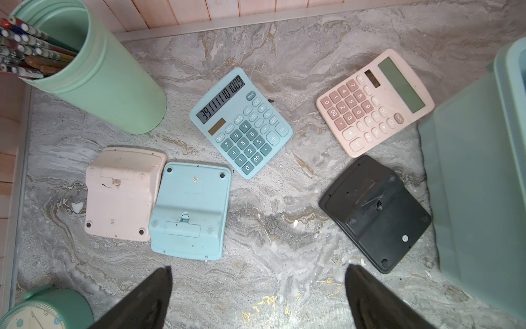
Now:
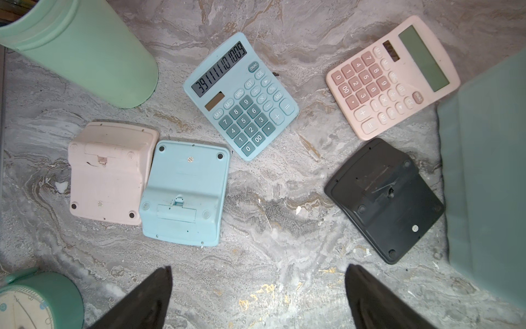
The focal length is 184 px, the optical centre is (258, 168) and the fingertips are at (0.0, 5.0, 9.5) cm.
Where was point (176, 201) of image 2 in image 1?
[182, 218]
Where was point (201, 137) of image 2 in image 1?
[205, 158]
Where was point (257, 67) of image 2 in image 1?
[254, 96]
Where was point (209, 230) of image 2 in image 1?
[213, 244]
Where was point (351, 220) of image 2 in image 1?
[344, 231]
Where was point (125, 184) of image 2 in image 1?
[136, 203]
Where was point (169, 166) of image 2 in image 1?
[176, 185]
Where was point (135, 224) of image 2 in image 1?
[144, 240]
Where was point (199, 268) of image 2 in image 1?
[203, 281]
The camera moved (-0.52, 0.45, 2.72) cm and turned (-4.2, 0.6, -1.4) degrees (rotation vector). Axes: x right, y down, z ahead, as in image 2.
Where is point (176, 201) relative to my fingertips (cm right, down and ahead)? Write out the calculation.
Same point in image 1: (182, 218)
Lens distortion: small
Without the rotation = (182, 218) rotated by (4.2, -0.6, 1.4) degrees = (180, 202)
Shift in x = 180 - 176 = 4 px, too small to triangulate
Depth by eye ≈ 26.4 cm
Right of the camera ≈ -11.7 cm
Down from the camera ≈ 4.4 cm
Offset = (right, down, depth) - fingertips = (-11.7, 4.4, 26.4) - (0.0, 5.0, 9.5) = (-11.7, -0.6, 16.9) cm
Is that point where the fingertips would close? no
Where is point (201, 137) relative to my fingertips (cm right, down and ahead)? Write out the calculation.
Same point in image 1: (205, 158)
Lens distortion: small
Without the rotation = (205, 158) rotated by (4.2, -0.6, 1.4) degrees = (203, 143)
Shift in y = 143 - 137 = 6 px, too small to triangulate
Depth by eye ≈ 30.0 cm
Right of the camera ≈ -9.3 cm
Down from the camera ≈ -4.7 cm
Offset = (right, down, depth) - fingertips = (-9.3, -4.7, 30.0) - (0.0, 5.0, 9.5) = (-9.3, -9.7, 20.5) cm
Is that point where the fingertips would close? no
